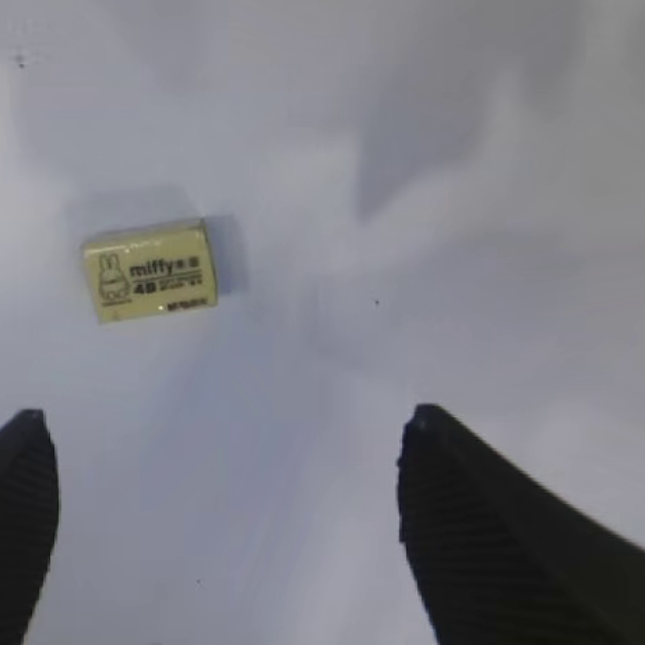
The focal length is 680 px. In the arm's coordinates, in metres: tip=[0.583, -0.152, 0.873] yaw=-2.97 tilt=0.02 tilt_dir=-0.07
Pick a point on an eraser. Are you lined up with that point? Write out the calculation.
Eraser: at (151, 271)
Going straight down, the gripper lands at: (225, 266)
Gap right in the image ≈ -0.020 m
Gap up in the image ≈ 0.003 m
Image right, in the arm's axes = (cos(yaw), sin(yaw)) = (cos(-2.97), sin(-2.97)) = (-0.985, -0.171)
Image up, in the arm's axes = (-sin(yaw), cos(yaw)) = (0.171, -0.985)
Move = gap right × image right + gap up × image up = -0.020 × (-0.985, -0.171) + 0.003 × (0.171, -0.985) = (0.020, 0.000) m
New position = tip + move = (0.583, -0.152) + (0.020, 0.000) = (0.603, -0.152) m
Length of the move = √(0.020² + 0.000²) = 0.02000 m
Lined up (within 0.02 m)? 0.02000 ≥ 0.02, so no
